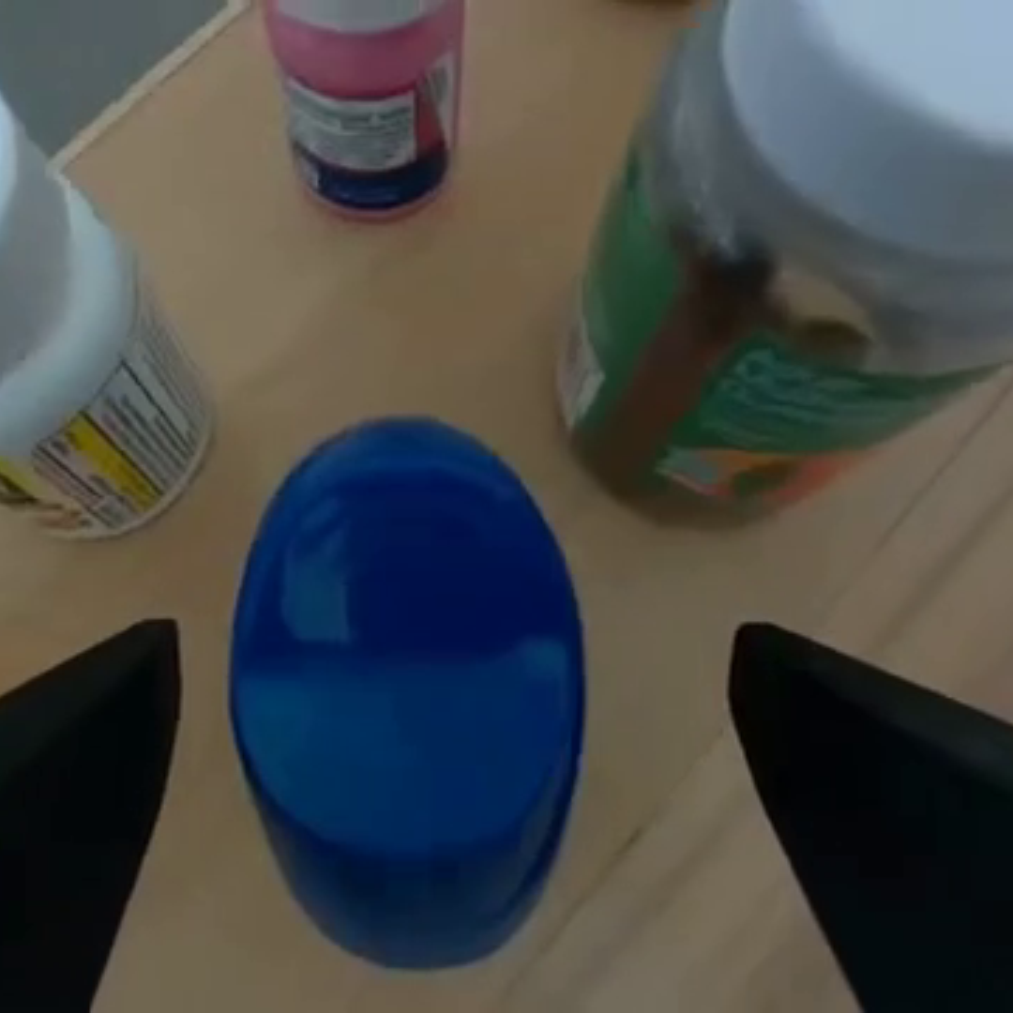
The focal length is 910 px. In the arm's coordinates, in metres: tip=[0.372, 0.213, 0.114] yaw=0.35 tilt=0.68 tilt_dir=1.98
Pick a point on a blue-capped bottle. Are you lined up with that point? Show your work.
Blue-capped bottle: at (406, 676)
Where the gripper would land, going straight down: (475, 674)
Offset right in the image ≈ -0.008 m
Offset up in the image ≈ -0.002 m
Image right, in the arm's axes = (cos(yaw), sin(yaw)) = (cos(0.35), sin(0.35)) = (0.939, 0.343)
Image up, in the arm's axes = (-sin(yaw), cos(yaw)) = (-0.343, 0.939)
Move = offset right * image right + offset up * image up = -0.008 * (0.939, 0.343) + (-0.002) * (-0.343, 0.939) = (-0.007, -0.005) m
New position = tip + move = (0.372, 0.213) + (-0.007, -0.005) = (0.365, 0.208) m
Distance to move = sqrt((-0.007)^2 + (-0.005)^2) = 0.009 m
Lined up (within 0.02 m)? 0.009 < 0.02, so yes
